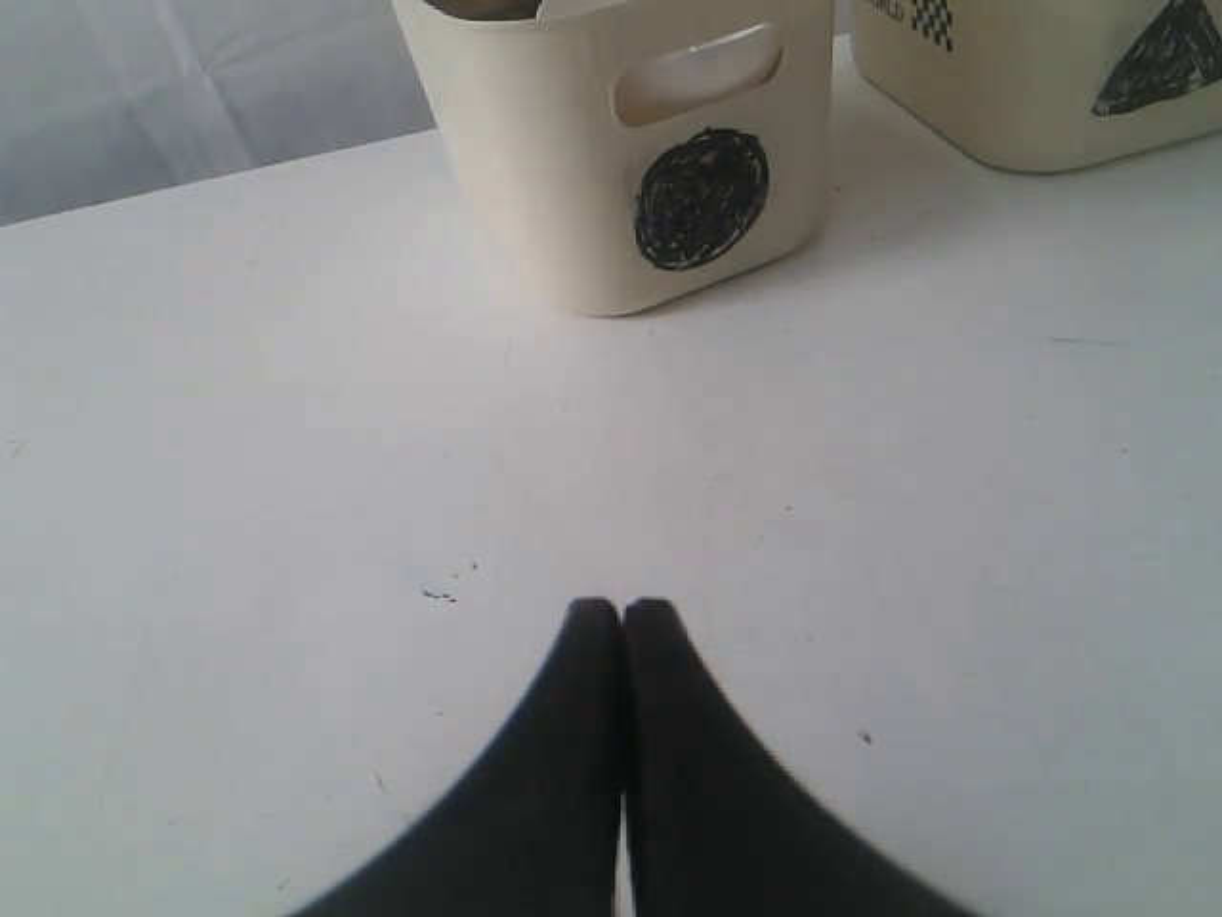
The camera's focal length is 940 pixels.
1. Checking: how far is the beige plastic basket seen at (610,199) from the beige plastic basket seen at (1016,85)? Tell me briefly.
Looks like 21.5 centimeters.
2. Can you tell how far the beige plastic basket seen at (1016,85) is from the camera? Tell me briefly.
It's about 46.3 centimeters away.
